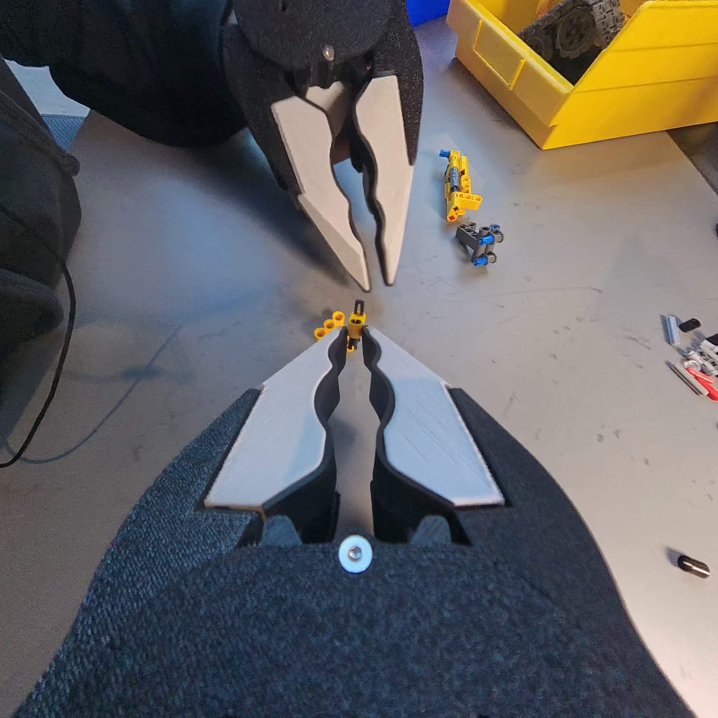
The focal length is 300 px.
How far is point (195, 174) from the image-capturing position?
0.238m

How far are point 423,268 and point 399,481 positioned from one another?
0.181 m

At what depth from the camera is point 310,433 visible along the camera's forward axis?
0.079m

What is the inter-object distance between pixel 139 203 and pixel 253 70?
0.452ft

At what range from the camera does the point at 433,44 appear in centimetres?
37.2

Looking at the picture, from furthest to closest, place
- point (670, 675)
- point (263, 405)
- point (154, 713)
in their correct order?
point (670, 675) > point (263, 405) > point (154, 713)

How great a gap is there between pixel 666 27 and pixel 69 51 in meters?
0.443

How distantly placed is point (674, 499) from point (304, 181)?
0.263m

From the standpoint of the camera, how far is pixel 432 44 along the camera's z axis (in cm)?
37.2

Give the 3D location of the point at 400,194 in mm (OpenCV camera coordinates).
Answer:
(23, -91, 167)

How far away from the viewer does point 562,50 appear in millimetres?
294

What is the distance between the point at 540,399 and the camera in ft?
0.602

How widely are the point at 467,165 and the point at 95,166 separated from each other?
0.294 meters

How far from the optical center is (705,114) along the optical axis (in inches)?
12.99

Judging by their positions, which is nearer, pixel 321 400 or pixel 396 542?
pixel 321 400

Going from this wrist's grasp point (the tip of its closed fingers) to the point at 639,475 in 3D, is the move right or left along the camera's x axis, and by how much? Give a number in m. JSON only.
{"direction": "right", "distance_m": 0.157}

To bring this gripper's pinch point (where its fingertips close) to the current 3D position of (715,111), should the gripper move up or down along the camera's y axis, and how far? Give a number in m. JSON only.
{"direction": "up", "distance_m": 0.257}

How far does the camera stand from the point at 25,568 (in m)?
0.127

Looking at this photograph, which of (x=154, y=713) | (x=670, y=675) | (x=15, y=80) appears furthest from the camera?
(x=15, y=80)

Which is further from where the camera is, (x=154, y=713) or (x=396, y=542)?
(x=396, y=542)

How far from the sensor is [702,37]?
0.237 metres

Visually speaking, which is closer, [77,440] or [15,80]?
[77,440]

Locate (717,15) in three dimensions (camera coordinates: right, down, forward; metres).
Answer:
(0.266, -0.255, 0.224)

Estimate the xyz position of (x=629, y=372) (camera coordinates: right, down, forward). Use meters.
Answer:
(0.177, 0.009, 0.198)

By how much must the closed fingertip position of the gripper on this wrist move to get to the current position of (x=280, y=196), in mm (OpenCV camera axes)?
(-62, -113, 84)

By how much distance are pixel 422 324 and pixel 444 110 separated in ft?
0.863

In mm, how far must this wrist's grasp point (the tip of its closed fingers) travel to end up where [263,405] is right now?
76
